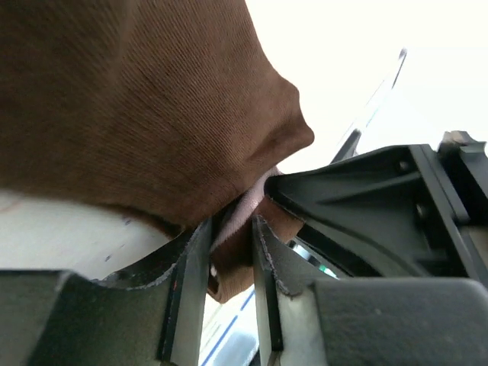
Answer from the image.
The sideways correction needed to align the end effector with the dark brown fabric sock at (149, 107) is 2.2 cm to the left.
